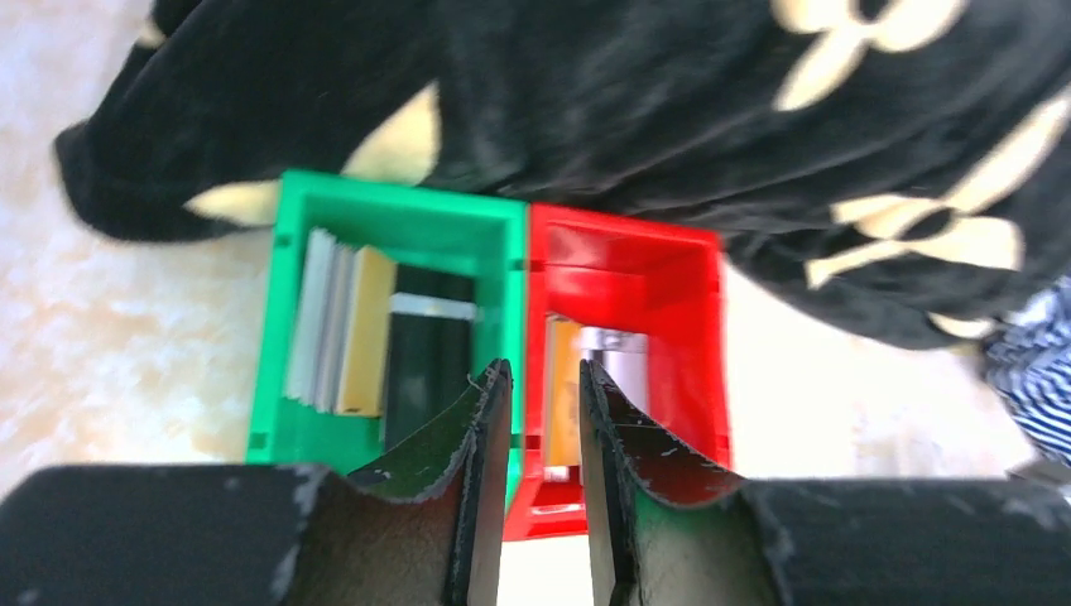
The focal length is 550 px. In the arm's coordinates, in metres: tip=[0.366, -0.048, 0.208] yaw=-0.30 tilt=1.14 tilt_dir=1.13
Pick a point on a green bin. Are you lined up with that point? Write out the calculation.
Green bin: at (447, 232)
Where the gripper would land if lowered vertically: (450, 410)
Offset right in the picture ≈ -0.013 m
Offset up in the picture ≈ 0.095 m
Picture right, in the arm's axes = (cos(yaw), sin(yaw)) = (cos(-0.30), sin(-0.30)) = (0.955, -0.296)
Picture up, in the arm's axes = (-sin(yaw), cos(yaw)) = (0.296, 0.955)
Move = offset right * picture right + offset up * picture up = -0.013 * (0.955, -0.296) + 0.095 * (0.296, 0.955) = (0.016, 0.095) m
Goal = tip + move = (0.366, -0.048) + (0.016, 0.095) = (0.382, 0.047) m
Distance to move = sqrt(0.016^2 + 0.095^2) = 0.096 m
Lined up (within 0.02 m)? 0.096 >= 0.02, so no
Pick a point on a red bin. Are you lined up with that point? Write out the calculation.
Red bin: at (623, 272)
Where the gripper would land if lowered vertically: (450, 410)
Offset right in the picture ≈ 0.113 m
Offset up in the picture ≈ 0.097 m
Picture right, in the arm's axes = (cos(yaw), sin(yaw)) = (cos(-0.30), sin(-0.30)) = (0.955, -0.296)
Picture up, in the arm's axes = (-sin(yaw), cos(yaw)) = (0.296, 0.955)
Move = offset right * picture right + offset up * picture up = 0.113 * (0.955, -0.296) + 0.097 * (0.296, 0.955) = (0.137, 0.059) m
Goal = tip + move = (0.366, -0.048) + (0.137, 0.059) = (0.503, 0.011) m
Distance to move = sqrt(0.137^2 + 0.059^2) = 0.149 m
Lined up (within 0.02 m)? 0.149 >= 0.02, so no
